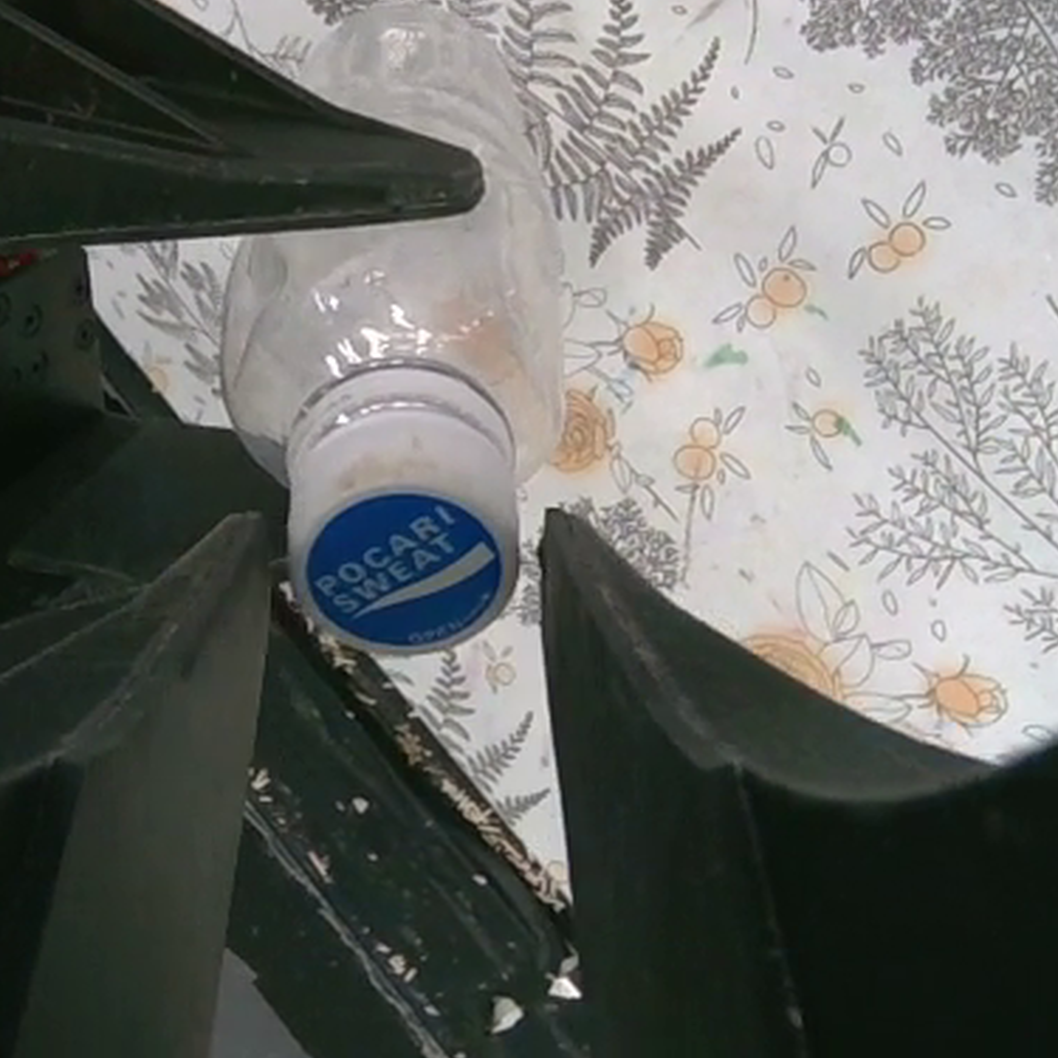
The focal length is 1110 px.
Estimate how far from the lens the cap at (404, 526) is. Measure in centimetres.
13.4 centimetres

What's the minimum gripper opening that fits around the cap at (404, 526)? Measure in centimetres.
2.8 centimetres

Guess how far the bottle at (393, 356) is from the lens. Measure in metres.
0.154 metres

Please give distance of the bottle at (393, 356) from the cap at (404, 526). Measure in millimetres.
29 millimetres

